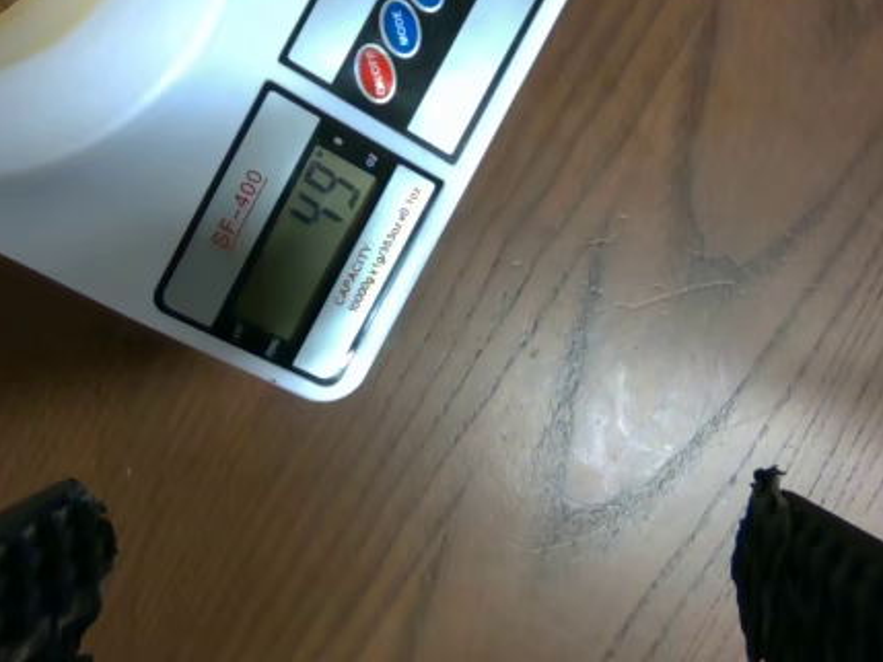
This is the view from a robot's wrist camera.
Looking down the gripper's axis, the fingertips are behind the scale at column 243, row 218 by 10.1 cm.
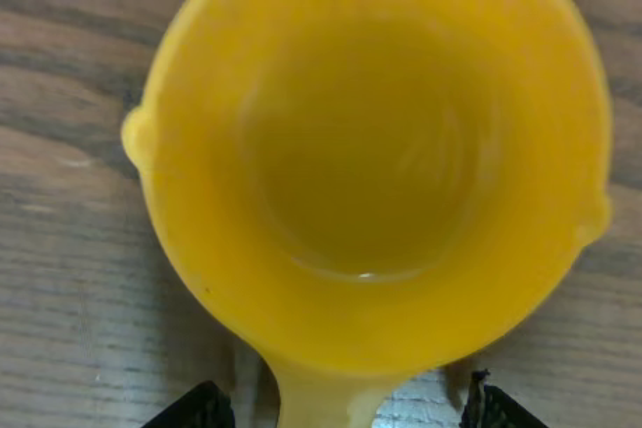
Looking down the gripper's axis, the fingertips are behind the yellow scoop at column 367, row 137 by 2.1 cm.
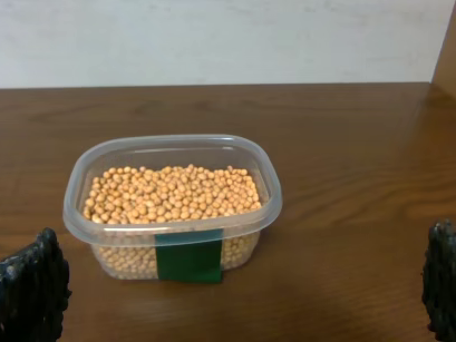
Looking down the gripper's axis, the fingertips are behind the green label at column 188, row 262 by 12.9 cm.
